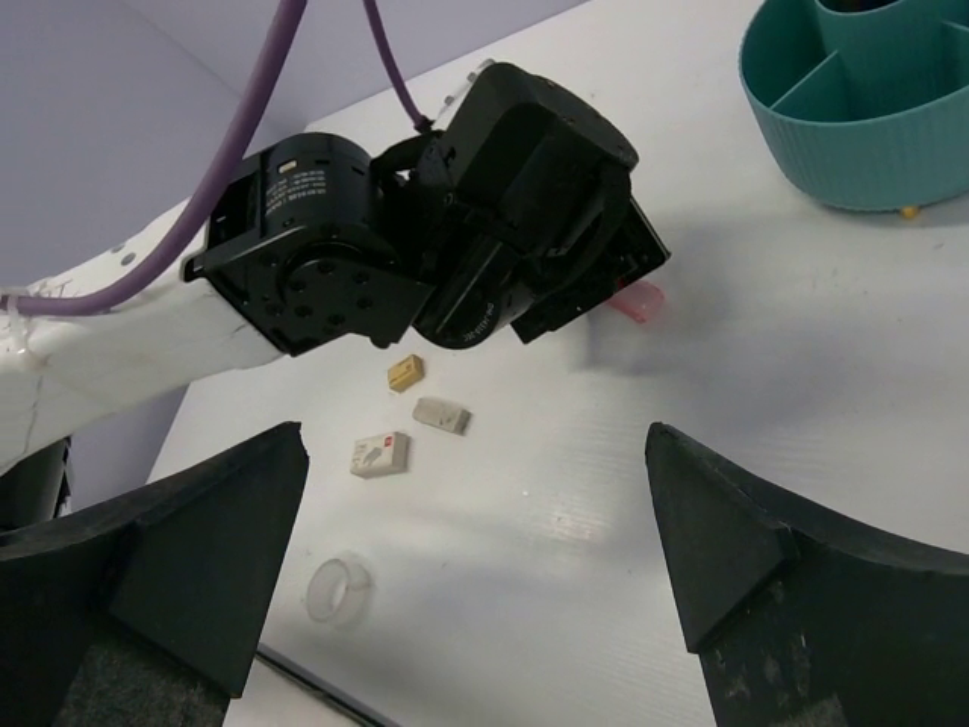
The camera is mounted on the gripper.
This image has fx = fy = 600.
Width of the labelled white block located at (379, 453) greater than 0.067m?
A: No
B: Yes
A

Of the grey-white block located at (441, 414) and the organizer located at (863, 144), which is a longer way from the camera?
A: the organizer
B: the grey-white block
B

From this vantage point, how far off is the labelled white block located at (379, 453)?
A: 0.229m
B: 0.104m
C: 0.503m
C

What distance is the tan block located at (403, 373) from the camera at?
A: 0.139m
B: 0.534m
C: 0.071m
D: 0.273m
B

